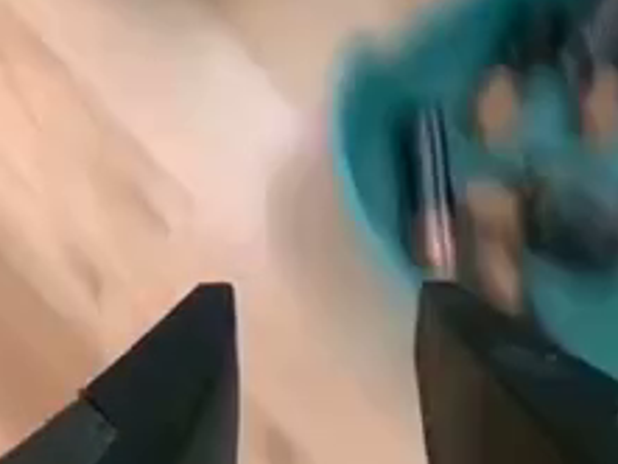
<question>need distance pixel [230, 250] to pixel [6, 306]
[cm]</question>
<answer>Estimated: 7 centimeters.</answer>
<question>How distant is pixel [412, 15] from pixel [185, 12]? [cm]</question>
<answer>Around 7 centimeters.</answer>
<question>How long would a straight line from pixel [409, 157] to pixel [367, 208] be? [cm]</question>
<answer>Roughly 2 centimeters.</answer>
<question>At what distance from the camera does pixel [185, 12] appear? [cm]</question>
<answer>Pixel [185, 12] sits about 28 centimeters away.</answer>
<question>Work out how far pixel [367, 208] is from the camera's viewpoint. [cm]</question>
<answer>About 27 centimeters from the camera.</answer>
<question>What is the distance between the camera and pixel [524, 280]? [cm]</question>
<answer>Its depth is about 28 centimeters.</answer>
<question>How far does pixel [412, 15] lie from the point of view of this shot? [cm]</question>
<answer>Roughly 29 centimeters.</answer>
